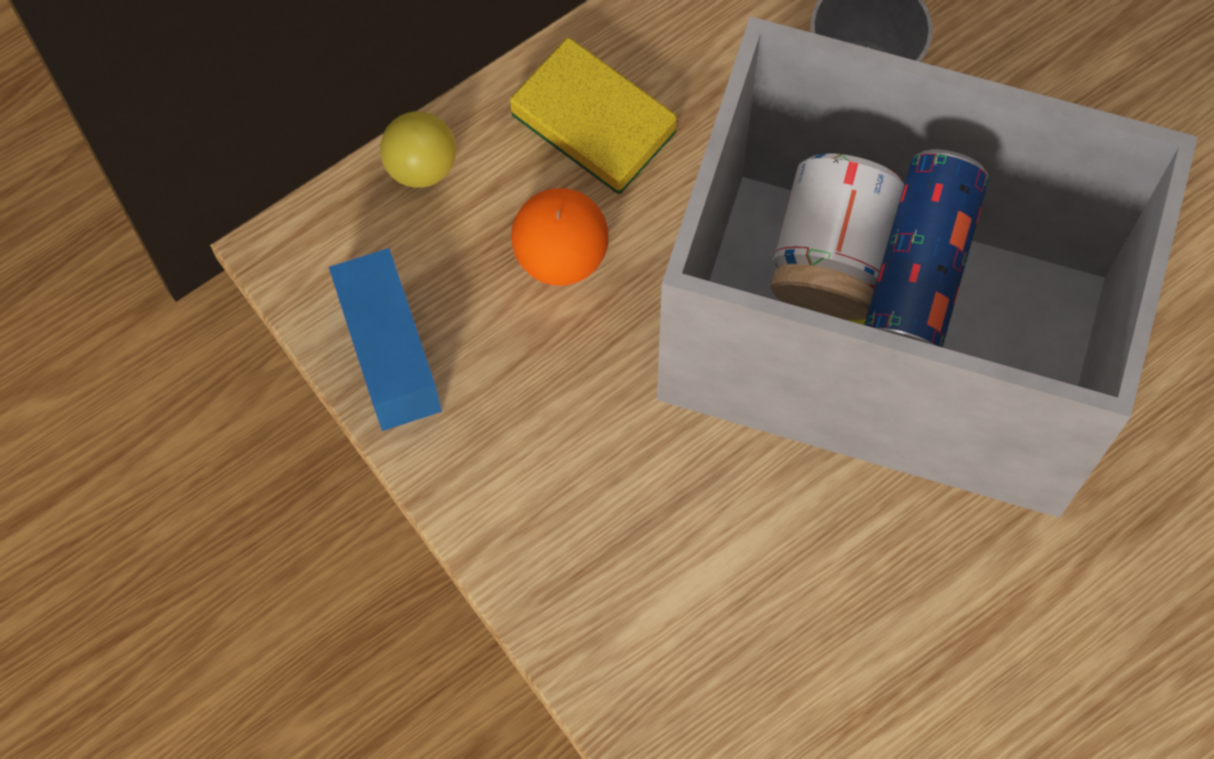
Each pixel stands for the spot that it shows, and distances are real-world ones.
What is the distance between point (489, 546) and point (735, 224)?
0.307 m

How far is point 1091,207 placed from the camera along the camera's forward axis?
1.427 m

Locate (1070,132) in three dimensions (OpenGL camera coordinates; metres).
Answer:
(0.304, 0.162, -1.342)

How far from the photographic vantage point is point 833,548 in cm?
145.4

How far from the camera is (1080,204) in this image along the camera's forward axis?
142.8 centimetres

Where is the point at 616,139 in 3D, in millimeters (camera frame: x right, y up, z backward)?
(7, 180, -1537)

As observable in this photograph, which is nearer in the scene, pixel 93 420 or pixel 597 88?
pixel 597 88

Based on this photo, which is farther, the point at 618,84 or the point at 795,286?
the point at 618,84

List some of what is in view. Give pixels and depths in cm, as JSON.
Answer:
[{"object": "jar", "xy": [836, 234], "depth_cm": 134.6}, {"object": "can", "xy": [928, 247], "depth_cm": 132.5}]

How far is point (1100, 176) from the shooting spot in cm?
138.4

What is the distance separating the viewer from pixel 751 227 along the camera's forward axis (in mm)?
1537

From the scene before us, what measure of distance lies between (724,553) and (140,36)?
0.745 metres

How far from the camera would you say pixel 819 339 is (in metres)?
1.291

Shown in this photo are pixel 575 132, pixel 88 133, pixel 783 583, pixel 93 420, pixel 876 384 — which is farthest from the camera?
pixel 93 420

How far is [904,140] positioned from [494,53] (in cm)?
92.5

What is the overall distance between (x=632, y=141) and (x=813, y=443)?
0.874ft

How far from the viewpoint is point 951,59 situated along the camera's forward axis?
5.208ft

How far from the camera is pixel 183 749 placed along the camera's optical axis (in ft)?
6.856
